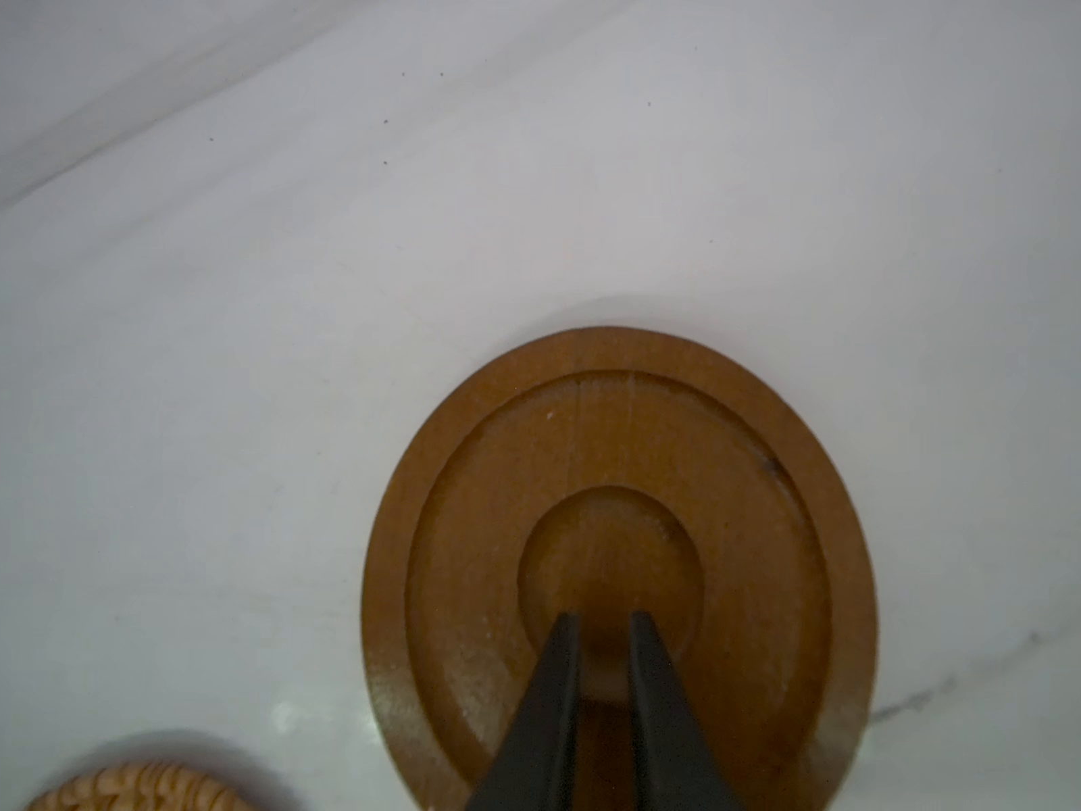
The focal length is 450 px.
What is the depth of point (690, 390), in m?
0.103
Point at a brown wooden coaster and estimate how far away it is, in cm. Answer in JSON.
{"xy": [610, 480], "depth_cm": 10.1}
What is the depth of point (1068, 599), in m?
0.096
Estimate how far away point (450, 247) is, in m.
0.124
